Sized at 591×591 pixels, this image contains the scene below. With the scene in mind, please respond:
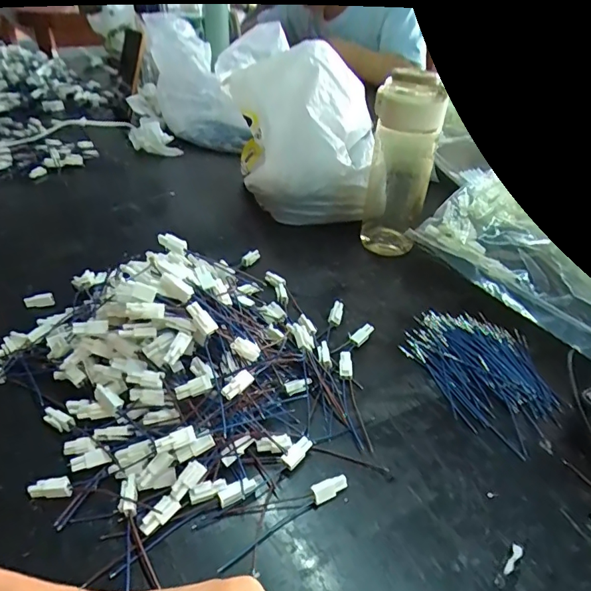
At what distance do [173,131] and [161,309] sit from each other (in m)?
0.669

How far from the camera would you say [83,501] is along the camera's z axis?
0.295 m

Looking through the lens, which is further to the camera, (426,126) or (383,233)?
(383,233)

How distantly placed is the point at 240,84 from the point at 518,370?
44.0cm

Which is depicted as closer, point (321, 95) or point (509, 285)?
point (509, 285)

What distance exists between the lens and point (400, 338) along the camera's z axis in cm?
44.0

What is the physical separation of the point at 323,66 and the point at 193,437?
17.80 inches

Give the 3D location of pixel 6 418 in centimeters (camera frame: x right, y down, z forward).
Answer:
(-22.1, 9.4, 35.3)

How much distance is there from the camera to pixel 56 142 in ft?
2.613

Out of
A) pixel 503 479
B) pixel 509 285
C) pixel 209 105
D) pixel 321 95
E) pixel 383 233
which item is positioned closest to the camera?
pixel 503 479

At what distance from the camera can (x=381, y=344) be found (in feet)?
1.428

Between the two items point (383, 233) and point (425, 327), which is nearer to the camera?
point (425, 327)

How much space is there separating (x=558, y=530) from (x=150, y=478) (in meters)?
0.266

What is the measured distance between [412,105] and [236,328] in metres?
0.302

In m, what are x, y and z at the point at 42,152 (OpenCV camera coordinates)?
(-0.419, -0.237, 0.763)

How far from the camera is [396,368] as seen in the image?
41.1 cm

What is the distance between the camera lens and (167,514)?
28.4 centimetres

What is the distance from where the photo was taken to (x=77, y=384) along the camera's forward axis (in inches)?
14.27

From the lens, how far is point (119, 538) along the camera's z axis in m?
0.281

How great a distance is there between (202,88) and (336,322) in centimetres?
53.4

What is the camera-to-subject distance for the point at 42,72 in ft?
3.711

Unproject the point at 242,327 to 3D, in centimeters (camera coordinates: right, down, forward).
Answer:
(-4.0, 2.4, 34.6)

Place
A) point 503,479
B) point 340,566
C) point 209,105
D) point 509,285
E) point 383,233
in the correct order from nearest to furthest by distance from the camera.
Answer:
point 340,566
point 503,479
point 509,285
point 383,233
point 209,105
